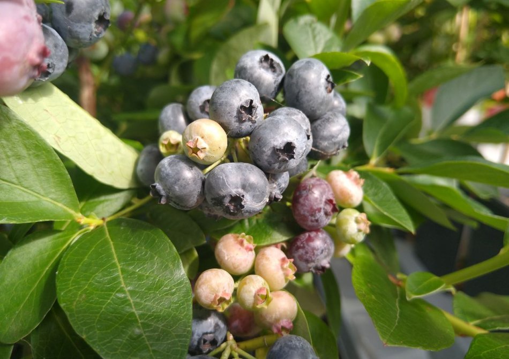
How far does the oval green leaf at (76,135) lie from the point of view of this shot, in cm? about 14.0 cm
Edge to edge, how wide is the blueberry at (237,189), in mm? about 15 mm
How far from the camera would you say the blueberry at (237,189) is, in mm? about 123 mm
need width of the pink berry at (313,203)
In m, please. about 0.012 m
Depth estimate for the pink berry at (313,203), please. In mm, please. about 140 mm
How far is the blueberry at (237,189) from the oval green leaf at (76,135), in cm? about 5.0 cm
